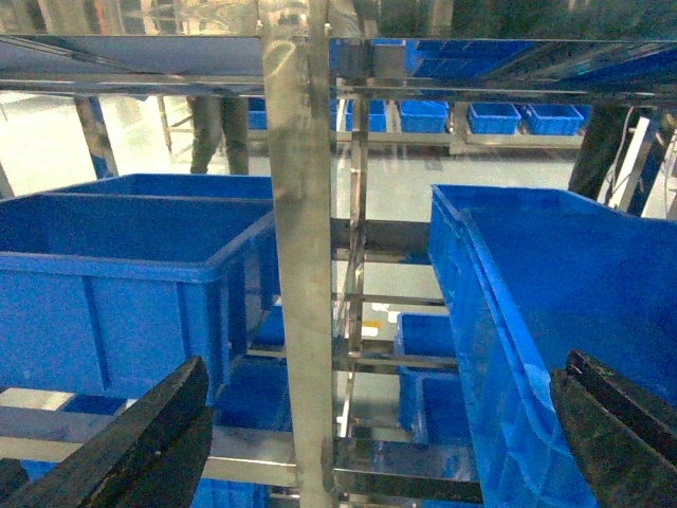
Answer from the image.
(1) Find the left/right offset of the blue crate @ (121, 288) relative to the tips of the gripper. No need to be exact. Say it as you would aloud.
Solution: two hundred thirty-eight millimetres to the left
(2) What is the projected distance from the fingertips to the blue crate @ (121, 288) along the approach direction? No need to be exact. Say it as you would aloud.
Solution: two hundred eighty-seven millimetres
